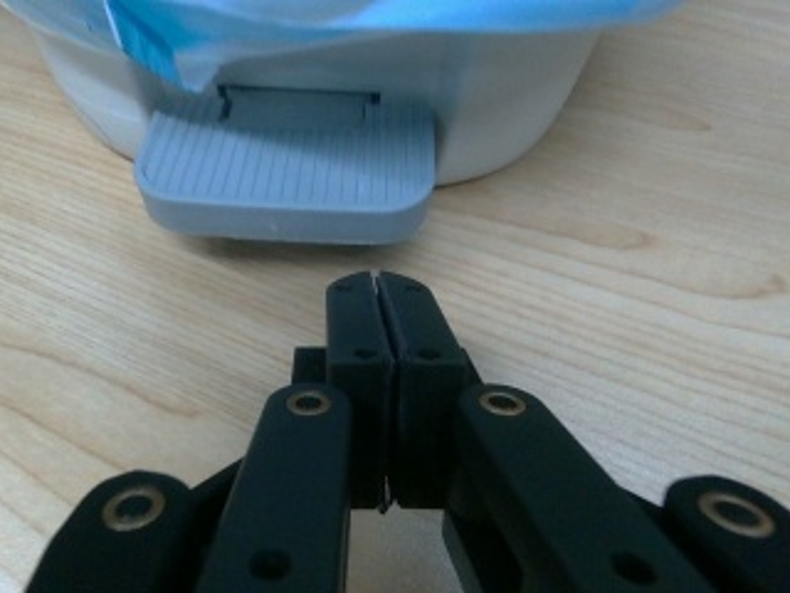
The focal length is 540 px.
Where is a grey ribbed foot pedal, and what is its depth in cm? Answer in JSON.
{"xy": [285, 181], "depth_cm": 11.7}
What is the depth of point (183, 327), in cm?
13.1
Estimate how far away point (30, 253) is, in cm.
14.3
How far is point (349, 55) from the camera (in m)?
0.120
